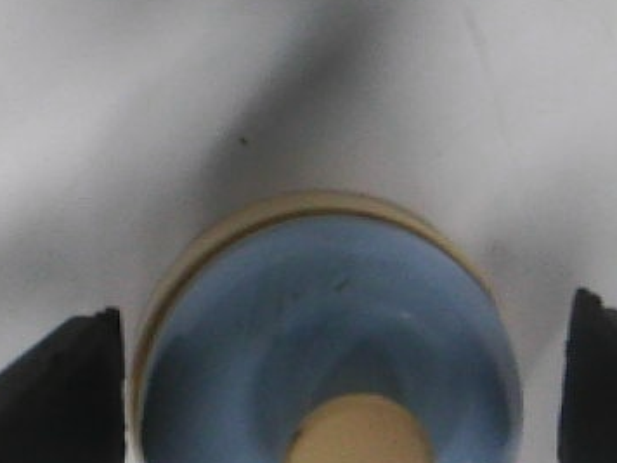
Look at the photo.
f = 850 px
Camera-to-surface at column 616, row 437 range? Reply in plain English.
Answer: The distance from the camera to the surface at column 616, row 437 is 0.100 m.
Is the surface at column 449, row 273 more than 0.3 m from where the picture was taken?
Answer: No
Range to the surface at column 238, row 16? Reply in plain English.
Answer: From the lens, the surface at column 238, row 16 is about 0.140 m away.
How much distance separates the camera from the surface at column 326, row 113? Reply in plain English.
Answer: Along the camera's viewing axis, the surface at column 326, row 113 is 0.144 m out.
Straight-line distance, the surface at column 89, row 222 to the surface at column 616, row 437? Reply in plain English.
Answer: The 3D distance between the surface at column 89, row 222 and the surface at column 616, row 437 comes to 0.088 m.
